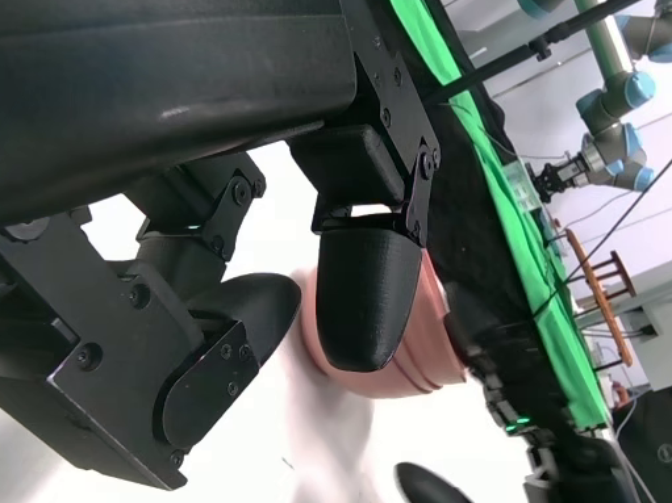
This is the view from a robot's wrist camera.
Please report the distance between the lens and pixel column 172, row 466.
0.098 m or so.

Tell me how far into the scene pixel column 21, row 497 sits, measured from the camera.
It's roughly 0.165 m from the lens.

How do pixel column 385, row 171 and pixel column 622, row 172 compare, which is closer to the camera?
pixel column 385, row 171

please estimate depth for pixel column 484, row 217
Approximately 1.001 m.

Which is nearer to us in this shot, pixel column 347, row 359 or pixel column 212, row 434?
Pixel column 347, row 359 sits closer.

